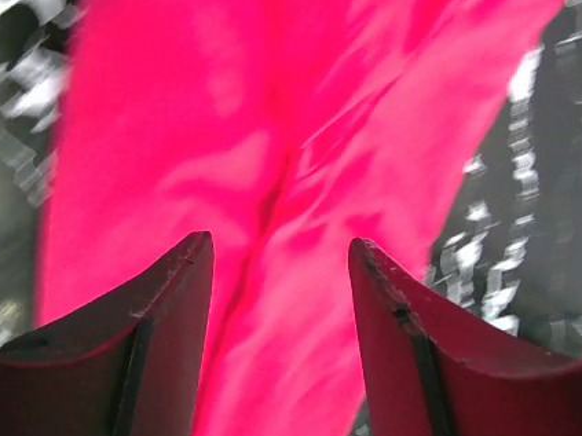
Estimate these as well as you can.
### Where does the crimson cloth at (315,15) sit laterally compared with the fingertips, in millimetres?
Maybe 11 mm right.

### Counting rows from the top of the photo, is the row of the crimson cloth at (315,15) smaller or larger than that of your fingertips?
The row number is smaller for the crimson cloth at (315,15).

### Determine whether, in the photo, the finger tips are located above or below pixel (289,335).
In the photo, the finger tips are above pixel (289,335).

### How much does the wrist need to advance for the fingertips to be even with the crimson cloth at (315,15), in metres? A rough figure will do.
0.09 m ahead.

